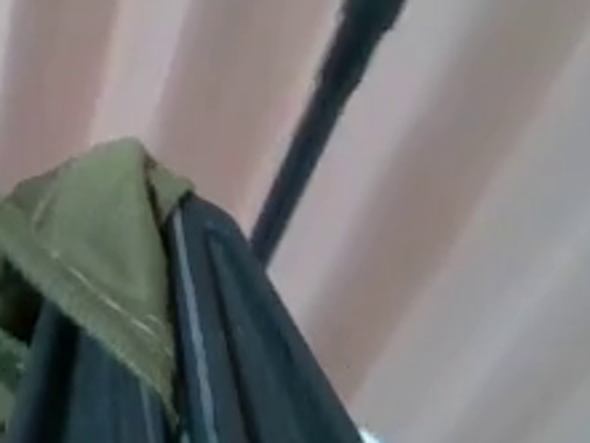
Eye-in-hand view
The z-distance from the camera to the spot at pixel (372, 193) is 85.4 centimeters.
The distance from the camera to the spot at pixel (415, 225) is 85.8 centimeters.
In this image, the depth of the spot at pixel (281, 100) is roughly 82.4 centimeters.
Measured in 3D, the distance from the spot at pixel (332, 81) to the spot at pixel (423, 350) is 43.4 centimeters.
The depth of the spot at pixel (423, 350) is 93.6 centimeters.
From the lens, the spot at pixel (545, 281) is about 86.4 centimeters away.
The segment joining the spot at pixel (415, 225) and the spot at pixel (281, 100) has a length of 17.2 centimeters.
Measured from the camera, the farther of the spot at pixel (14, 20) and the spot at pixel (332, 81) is the spot at pixel (14, 20).
